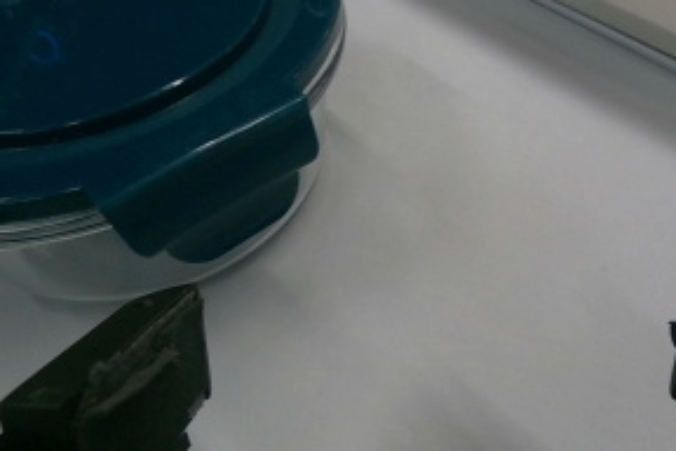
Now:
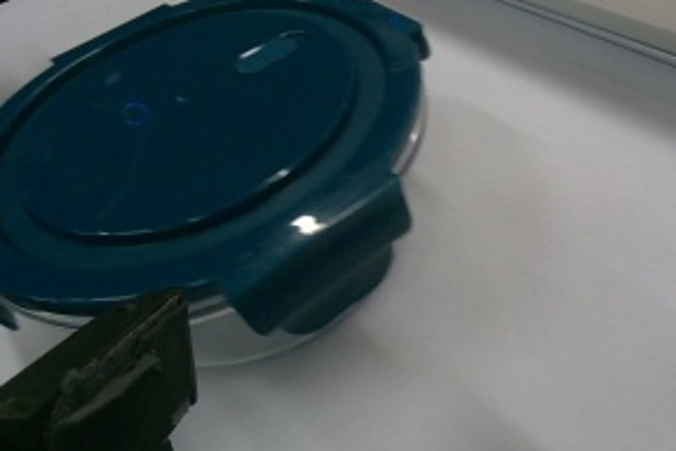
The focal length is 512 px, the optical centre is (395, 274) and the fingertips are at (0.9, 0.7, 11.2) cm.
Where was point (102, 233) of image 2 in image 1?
out of view
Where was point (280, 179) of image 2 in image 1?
[174, 88]
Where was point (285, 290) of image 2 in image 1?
[166, 202]
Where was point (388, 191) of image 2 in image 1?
[293, 109]
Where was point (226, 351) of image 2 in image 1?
[109, 285]
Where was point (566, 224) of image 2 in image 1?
[487, 178]
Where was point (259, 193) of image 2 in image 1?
[149, 101]
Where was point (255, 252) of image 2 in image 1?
[137, 161]
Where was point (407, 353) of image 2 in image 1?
[315, 298]
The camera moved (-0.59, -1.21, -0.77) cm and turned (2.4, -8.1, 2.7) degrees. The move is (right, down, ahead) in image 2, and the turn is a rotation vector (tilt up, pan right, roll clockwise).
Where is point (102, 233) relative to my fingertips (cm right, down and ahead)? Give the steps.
In image 1: out of view, so can't triangulate
Depth ≈ 13.0 cm
Right of the camera = (x - centre x) × depth / focal length = (102 - 395) × 13.0 / 512 = -7.4 cm
Down from the camera = (y - centre y) × depth / focal length = (233 - 274) × 13.0 / 512 = -1.0 cm
From the fingertips = (right, down, depth) - fingertips = (-7.4, -1.0, 13.0) - (0.9, 0.7, 11.2) = (-8.3, -1.7, 1.8) cm
Between the fingers? no
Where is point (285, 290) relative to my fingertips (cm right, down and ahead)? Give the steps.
In image 1: (166, 202)
Lens distortion: small
With the camera's turn undone = (166, 202) rotated by (-2.4, 8.1, -2.7) degrees = (247, 235)
Shift in y = 235 - 290 = -55 px
Pixels from centre = 235 - 274 = -39 px
Depth = (focal length × move down - pixels from centre × move ahead) / shift = (512 × (-1.21) - (-39) × (-0.77)) / (-55) = (-619.52 - 30.03) / (-55) = -649.55 / (-55) = 11.8 cm
Right of the camera = (x - centre x) × depth / focal length = (285 - 395) × 11.8 / 512 = -2.5 cm
Down from the camera = (y - centre y) × depth / focal length = (290 - 274) × 11.8 / 512 = 0.4 cm
From the fingertips = (right, down, depth) - fingertips = (-2.5, 0.4, 11.8) - (0.9, 0.7, 11.2) = (-3.4, -0.3, 0.6) cm
Between the fingers? maybe
